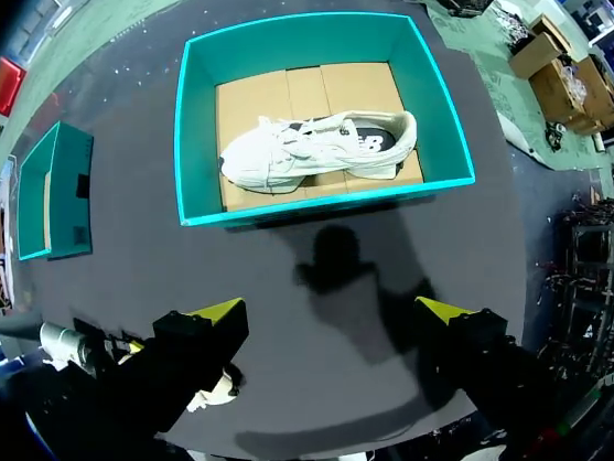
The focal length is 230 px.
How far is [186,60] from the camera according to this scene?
0.246 metres

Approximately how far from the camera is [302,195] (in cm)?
37.6

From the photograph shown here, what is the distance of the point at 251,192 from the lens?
0.378 meters

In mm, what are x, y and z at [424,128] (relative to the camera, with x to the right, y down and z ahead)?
(191, -167, 322)

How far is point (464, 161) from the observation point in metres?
0.245

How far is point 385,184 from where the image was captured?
37.3 cm

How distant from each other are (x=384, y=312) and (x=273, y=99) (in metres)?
0.430

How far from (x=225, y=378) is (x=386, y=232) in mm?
388

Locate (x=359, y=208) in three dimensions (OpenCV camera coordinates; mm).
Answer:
(87, -36, 378)

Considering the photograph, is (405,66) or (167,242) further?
(167,242)

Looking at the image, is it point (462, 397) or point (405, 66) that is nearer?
point (405, 66)

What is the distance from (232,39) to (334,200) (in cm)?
31.2

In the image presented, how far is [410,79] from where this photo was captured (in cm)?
31.2

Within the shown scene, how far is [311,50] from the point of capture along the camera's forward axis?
32.5 centimetres

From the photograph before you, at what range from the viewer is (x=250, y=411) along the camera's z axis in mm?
383

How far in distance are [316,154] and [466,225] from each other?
0.321 meters

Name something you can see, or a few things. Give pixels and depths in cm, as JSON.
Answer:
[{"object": "white shoe", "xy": [319, 147], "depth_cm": 26.8}]
